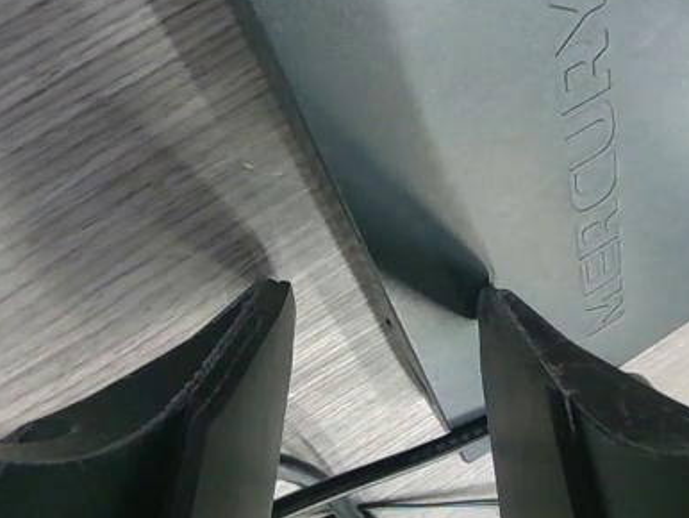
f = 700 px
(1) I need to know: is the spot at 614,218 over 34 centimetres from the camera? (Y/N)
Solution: N.
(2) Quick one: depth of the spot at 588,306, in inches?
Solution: Around 6.7 inches.
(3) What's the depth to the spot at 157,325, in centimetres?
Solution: Estimated at 15.1 centimetres.
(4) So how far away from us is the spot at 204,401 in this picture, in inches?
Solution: Approximately 3.4 inches.
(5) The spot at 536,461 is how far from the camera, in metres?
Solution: That's 0.091 metres.
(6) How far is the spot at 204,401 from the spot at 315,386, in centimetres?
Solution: Roughly 10.2 centimetres.
